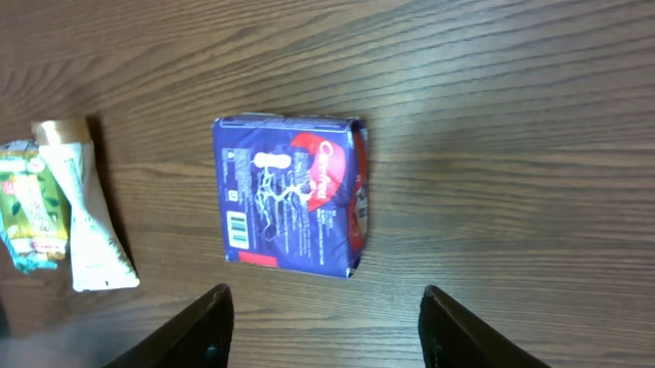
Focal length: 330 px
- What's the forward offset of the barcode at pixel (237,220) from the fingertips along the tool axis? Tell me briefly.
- It's 168 mm.
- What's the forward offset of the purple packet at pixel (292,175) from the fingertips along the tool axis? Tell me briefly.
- It's 158 mm.
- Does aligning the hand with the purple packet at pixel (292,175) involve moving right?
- no
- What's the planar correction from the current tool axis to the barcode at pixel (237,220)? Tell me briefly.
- Move the gripper 74 mm left and 74 mm down.
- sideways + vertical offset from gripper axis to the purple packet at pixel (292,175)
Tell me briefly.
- Move the gripper 25 mm left and 28 mm down.
